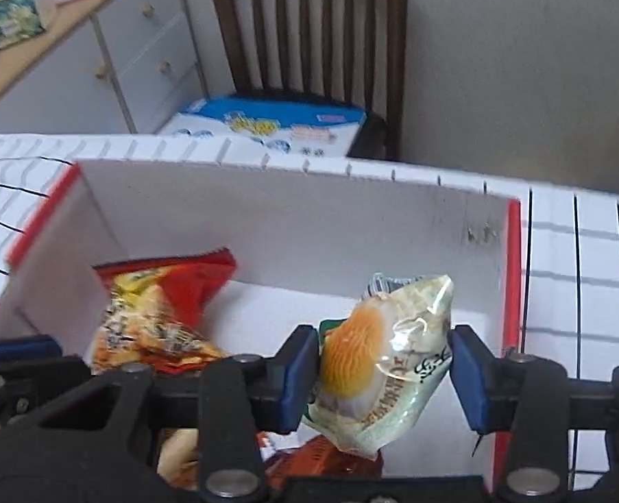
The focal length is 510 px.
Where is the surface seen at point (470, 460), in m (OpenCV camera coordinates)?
(0.084, 0.116, 0.254)

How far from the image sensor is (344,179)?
0.264 m

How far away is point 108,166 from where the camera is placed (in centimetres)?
30.7

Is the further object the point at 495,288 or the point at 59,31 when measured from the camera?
the point at 59,31

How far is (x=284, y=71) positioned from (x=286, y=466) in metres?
1.018

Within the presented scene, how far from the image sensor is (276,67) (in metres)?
1.097

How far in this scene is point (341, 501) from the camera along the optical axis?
57 millimetres

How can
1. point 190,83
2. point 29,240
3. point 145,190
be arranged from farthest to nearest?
1. point 190,83
2. point 145,190
3. point 29,240

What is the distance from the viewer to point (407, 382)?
12.0 cm

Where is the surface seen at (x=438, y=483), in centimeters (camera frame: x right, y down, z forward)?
(1.5, 3.0, 5.9)

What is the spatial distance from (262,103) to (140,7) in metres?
0.332

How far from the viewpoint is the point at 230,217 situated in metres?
0.309

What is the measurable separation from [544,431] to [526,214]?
33.2 cm

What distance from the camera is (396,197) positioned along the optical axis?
0.861 feet

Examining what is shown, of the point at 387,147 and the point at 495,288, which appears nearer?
the point at 495,288

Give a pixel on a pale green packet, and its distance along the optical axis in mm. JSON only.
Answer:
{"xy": [376, 367], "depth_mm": 121}

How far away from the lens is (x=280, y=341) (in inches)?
12.83

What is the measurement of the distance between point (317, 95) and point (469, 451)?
3.080ft
